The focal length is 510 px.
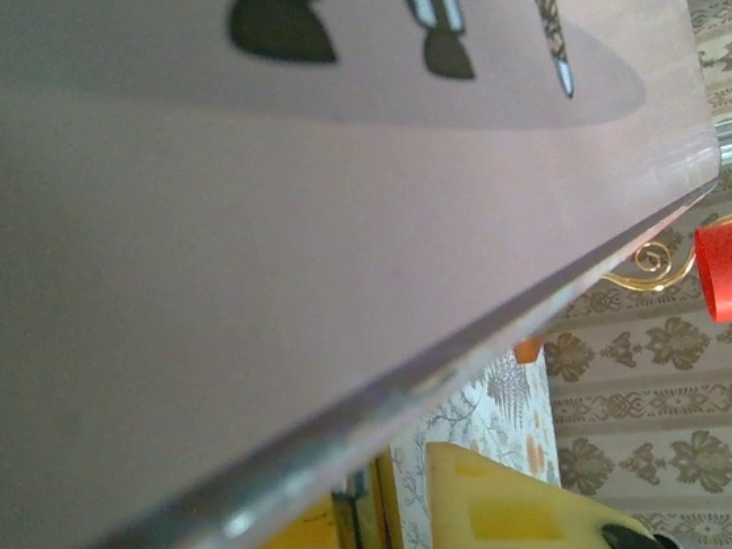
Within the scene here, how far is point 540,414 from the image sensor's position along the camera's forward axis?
0.56 metres

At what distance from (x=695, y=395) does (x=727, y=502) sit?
117 millimetres

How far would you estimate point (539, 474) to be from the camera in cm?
50.0

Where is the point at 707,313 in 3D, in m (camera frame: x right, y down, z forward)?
(0.423, 0.049, 0.610)

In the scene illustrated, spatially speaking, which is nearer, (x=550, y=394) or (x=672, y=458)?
(x=672, y=458)

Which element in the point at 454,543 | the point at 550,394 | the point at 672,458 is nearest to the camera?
the point at 454,543

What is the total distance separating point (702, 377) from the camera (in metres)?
0.59

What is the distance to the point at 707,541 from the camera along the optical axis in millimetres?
531

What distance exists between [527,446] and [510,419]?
5.6cm

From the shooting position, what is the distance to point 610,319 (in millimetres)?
669

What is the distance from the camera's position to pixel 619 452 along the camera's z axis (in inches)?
23.85

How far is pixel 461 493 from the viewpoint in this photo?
7.0cm

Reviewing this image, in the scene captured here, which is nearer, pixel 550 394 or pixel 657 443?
pixel 657 443

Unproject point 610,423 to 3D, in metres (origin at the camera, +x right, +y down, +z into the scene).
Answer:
(0.305, 0.186, 0.623)

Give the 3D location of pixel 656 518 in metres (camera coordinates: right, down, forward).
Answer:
(0.331, 0.278, 0.562)

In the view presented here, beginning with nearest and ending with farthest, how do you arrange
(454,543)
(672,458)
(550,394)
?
(454,543) → (672,458) → (550,394)

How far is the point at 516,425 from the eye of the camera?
460mm

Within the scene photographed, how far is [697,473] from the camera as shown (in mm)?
558

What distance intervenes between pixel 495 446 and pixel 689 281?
418 mm

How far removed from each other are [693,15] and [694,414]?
1.442 ft

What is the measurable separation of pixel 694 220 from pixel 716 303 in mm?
312

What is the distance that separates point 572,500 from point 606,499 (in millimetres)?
637
